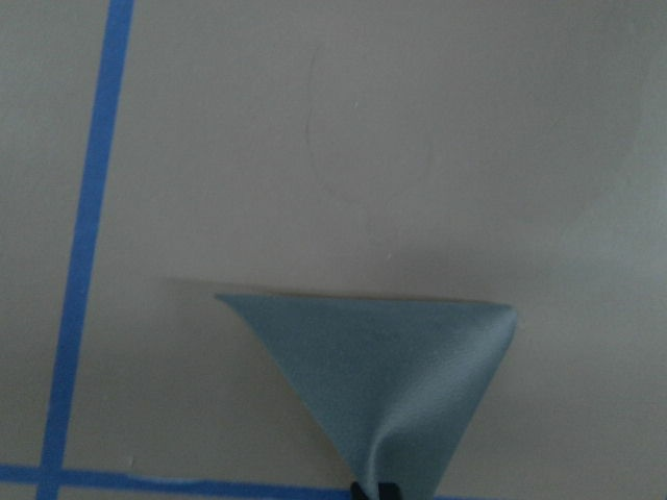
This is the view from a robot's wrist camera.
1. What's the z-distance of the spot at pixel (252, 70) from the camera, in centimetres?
23.3
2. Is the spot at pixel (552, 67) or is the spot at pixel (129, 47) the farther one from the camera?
spot at pixel (552, 67)
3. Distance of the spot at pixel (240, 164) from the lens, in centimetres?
23.8
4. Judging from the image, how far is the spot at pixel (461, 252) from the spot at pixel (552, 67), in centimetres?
11.5
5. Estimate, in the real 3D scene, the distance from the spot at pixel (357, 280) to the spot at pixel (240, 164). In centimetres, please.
8.6
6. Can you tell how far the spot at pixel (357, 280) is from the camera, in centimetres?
25.9
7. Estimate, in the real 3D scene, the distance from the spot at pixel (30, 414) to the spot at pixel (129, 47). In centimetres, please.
18.1
